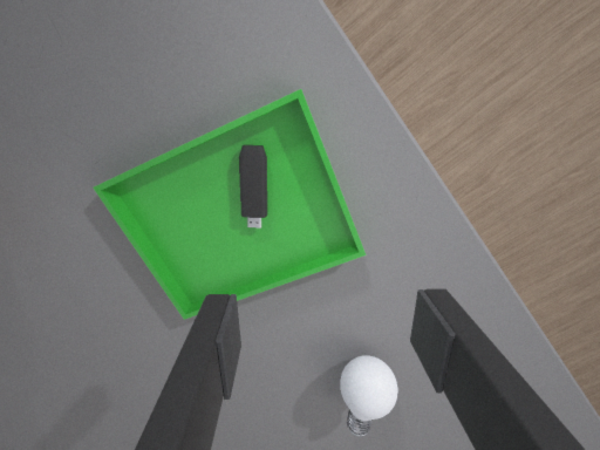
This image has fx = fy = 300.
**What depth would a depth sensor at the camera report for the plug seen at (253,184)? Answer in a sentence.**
I'd say 0.157 m.

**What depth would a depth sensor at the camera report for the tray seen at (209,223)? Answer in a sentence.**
I'd say 0.175 m.

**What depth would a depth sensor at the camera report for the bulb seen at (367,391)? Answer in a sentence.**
I'd say 0.180 m.

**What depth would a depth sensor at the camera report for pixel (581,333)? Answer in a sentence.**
I'd say 1.157 m.

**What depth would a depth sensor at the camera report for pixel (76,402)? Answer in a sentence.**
I'd say 0.239 m.

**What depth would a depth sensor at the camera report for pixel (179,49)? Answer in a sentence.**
I'd say 0.145 m.

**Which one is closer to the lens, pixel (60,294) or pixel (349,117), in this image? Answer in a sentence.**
Pretty sure it's pixel (349,117).

